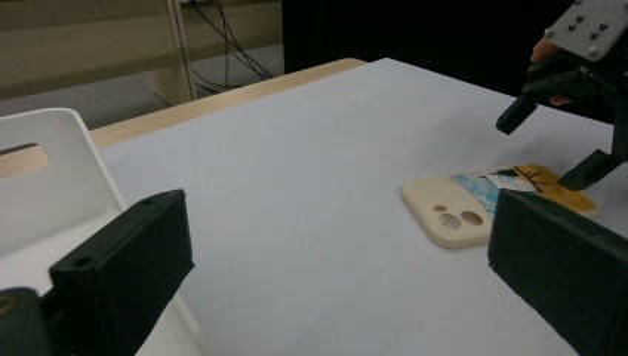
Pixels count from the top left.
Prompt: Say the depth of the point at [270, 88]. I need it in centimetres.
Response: About 56.3 cm.

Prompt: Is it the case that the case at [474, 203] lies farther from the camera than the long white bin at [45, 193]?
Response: Yes.

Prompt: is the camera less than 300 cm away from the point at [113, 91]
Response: Yes.

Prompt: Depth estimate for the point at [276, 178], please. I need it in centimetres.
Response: About 32.5 cm.

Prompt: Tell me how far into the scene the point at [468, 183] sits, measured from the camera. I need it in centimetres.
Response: About 31.2 cm.

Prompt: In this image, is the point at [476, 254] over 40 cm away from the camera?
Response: No.

